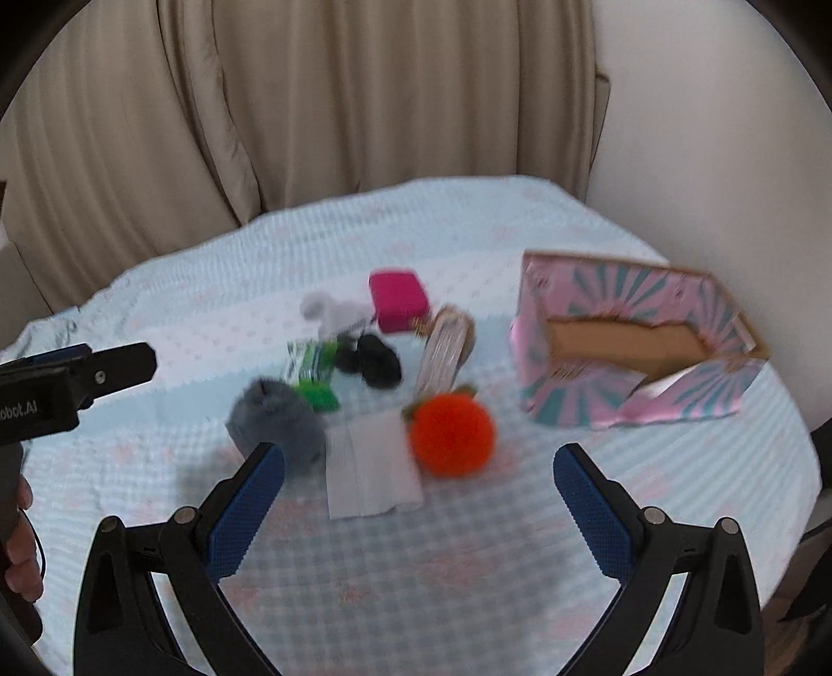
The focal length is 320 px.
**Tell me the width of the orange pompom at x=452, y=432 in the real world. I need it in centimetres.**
7 cm, roughly.

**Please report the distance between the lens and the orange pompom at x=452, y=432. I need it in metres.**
Approximately 0.26 m.

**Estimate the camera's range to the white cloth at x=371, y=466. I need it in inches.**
About 12 in from the camera.

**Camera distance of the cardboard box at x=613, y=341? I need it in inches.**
The cardboard box at x=613, y=341 sits about 14 in away.

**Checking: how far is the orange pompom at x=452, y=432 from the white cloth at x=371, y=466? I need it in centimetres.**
Looks like 9 cm.

